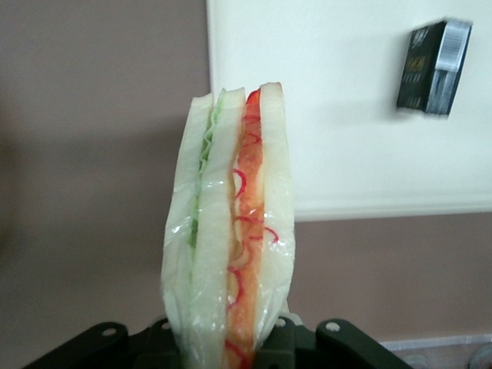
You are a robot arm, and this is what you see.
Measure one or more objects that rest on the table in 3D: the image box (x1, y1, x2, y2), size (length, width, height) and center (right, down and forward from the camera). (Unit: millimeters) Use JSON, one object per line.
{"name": "small black box", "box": [397, 19, 472, 115], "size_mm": [70, 28, 56], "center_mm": [154, -98, 267]}

